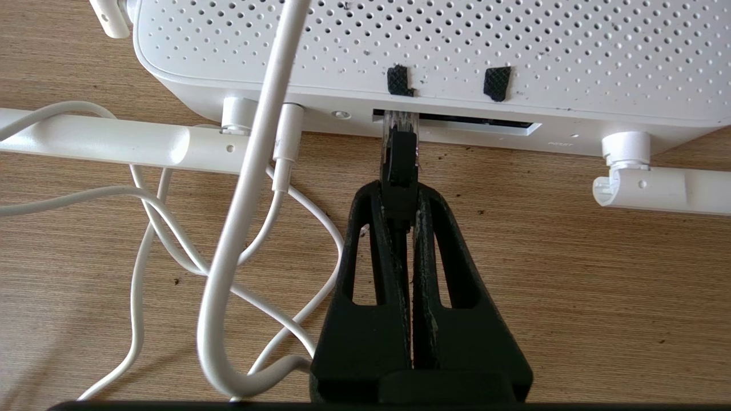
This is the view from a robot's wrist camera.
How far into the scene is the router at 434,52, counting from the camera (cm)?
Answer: The depth is 12.4 cm.
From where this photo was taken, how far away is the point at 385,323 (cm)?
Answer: Estimated at 7.8 cm.
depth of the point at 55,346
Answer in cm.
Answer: Somewhere near 14.9 cm.
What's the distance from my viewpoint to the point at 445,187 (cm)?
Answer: 15.6 cm, roughly.
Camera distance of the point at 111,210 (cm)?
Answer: About 15.7 cm from the camera.
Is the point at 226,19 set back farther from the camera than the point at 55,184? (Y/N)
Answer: N
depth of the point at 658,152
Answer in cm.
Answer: The camera is 14.9 cm from the point at 658,152.
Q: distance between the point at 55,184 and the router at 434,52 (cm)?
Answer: Approximately 16.8 cm.
